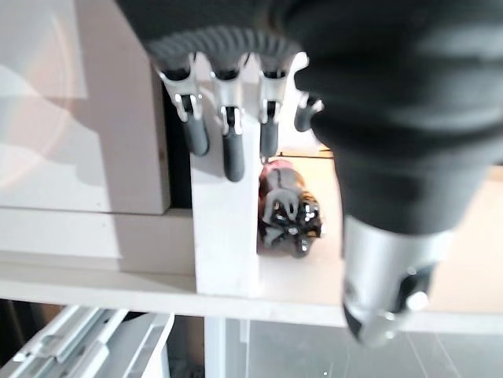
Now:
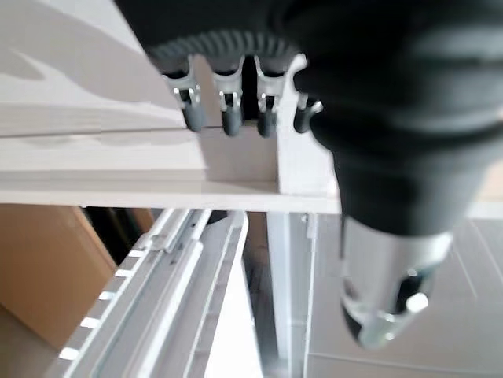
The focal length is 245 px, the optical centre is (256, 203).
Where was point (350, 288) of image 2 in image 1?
on the gripper
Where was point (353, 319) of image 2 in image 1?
on the gripper
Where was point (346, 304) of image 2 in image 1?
on the gripper
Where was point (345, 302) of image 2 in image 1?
on the gripper
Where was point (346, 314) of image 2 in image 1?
on the gripper
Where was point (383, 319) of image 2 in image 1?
on the gripper
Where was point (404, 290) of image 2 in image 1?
on the gripper
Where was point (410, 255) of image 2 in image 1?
on the gripper
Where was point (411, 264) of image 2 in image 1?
on the gripper
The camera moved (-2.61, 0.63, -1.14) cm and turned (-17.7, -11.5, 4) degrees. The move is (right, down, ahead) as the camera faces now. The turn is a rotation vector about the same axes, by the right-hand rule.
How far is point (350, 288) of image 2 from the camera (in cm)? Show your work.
Match in image 1: it moves with the camera, so can't triangulate
Depth by eye ≈ 8.0 cm
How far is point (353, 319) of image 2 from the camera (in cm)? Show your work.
Match in image 1: it moves with the camera, so can't triangulate
Depth by eye ≈ 8.4 cm
